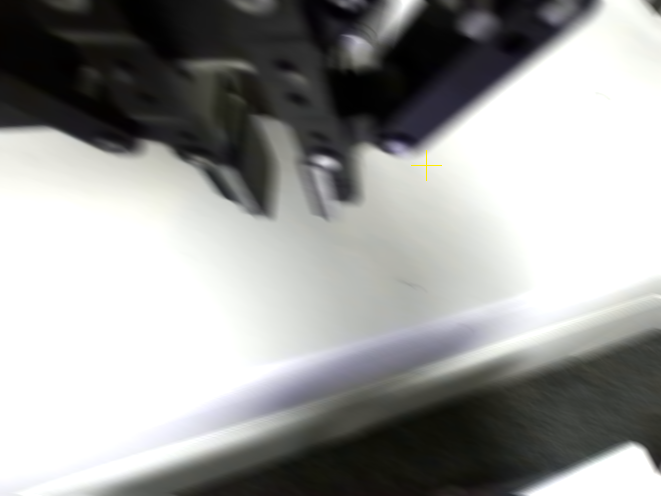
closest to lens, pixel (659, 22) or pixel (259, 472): Pixel (659, 22)
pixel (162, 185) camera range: 47.9 centimetres
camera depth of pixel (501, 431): 129.4 centimetres
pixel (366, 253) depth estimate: 46.8 centimetres
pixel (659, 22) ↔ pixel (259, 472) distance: 119.7 centimetres
